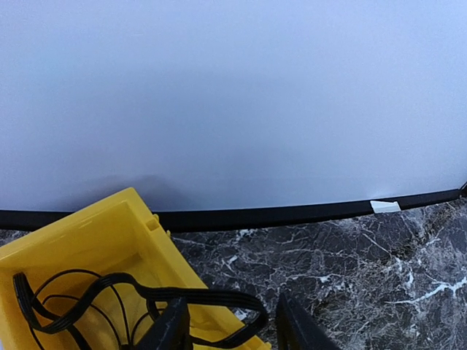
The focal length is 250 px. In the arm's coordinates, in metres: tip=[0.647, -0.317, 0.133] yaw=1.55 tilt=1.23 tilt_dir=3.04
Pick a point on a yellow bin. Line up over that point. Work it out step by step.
Yellow bin: pixel (112, 236)
Going straight down, the gripper lands at: (222, 322)
Gap right in the picture: about -0.075 m
Gap up in the picture: about 0.059 m
Picture right, in the arm's axes = (cos(yaw), sin(yaw)) = (cos(1.55), sin(1.55)) = (0.021, 1.000)
Picture up, in the arm's axes = (-sin(yaw), cos(yaw)) = (-1.000, 0.021)
Move = gap right * picture right + gap up * picture up = -0.075 * (0.021, 1.000) + 0.059 * (-1.000, 0.021) = (-0.061, -0.074) m
New position = tip + move = (0.647, -0.317) + (-0.061, -0.074) = (0.586, -0.391) m
Length of the move = sqrt((-0.061)^2 + (-0.074)^2) = 0.096 m
Lined up to begin with (within 0.02 m)? 0.096 >= 0.02, so no
